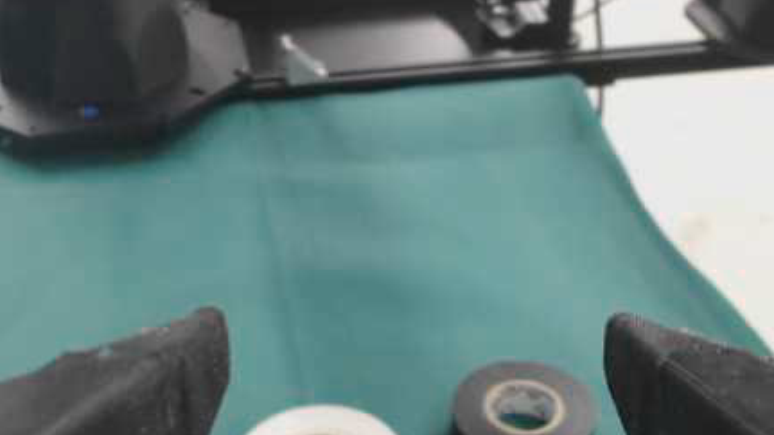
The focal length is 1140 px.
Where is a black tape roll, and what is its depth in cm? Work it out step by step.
Location: (523, 414)
Endpoints: (455, 424), (595, 424)
Apparent span = 595 - 455 = 140 px
Physical span ≈ 6.4 cm
Distance from the camera = focal length × physical span / apparent span = 1140 × 6.4 / 140 = 52.1 cm
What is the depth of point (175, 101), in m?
0.754
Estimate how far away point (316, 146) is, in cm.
75.5
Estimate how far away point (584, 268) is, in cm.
65.4
